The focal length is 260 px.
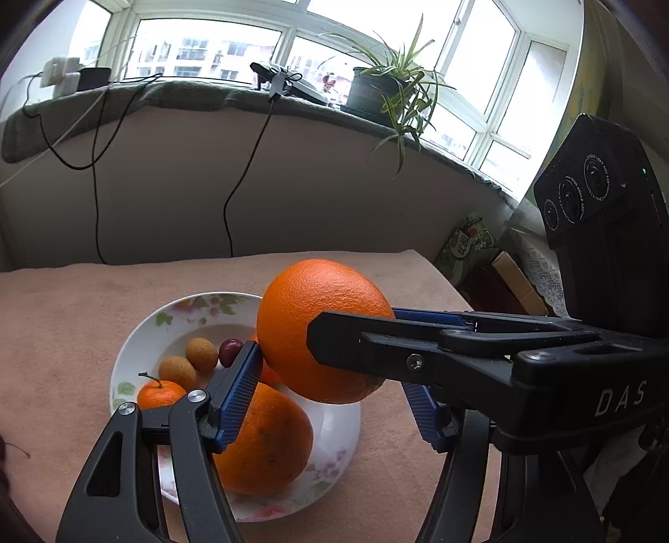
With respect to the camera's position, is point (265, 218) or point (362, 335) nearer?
point (362, 335)

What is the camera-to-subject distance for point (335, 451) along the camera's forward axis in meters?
0.14

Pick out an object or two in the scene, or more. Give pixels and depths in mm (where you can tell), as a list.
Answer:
- large orange [322,308]
- potted plant [375,87]
- green packet [468,245]: 717 mm
- white flowered plate [138,335]: 147 mm
- dark red berry [231,349]: 176 mm
- small mandarin [161,394]: 116 mm

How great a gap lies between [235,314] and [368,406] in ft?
0.45

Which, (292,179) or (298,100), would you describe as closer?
(298,100)

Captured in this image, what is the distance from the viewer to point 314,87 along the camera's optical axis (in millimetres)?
637

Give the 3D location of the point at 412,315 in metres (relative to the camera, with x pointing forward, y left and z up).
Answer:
(0.130, -0.044, -0.019)

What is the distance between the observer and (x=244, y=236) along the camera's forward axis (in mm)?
427

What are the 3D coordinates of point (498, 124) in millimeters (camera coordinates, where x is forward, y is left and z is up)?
(1404, -1314, 1193)

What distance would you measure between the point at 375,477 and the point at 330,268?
16.1 centimetres

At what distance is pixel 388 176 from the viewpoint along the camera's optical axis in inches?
19.47

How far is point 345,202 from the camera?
1.605ft

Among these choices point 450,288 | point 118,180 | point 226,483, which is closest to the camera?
point 226,483

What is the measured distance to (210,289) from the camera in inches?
9.61

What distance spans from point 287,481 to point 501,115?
228.4cm

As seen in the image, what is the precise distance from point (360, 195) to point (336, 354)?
0.46 m

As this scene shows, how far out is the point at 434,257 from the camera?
0.81m

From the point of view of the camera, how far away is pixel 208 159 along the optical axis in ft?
1.02
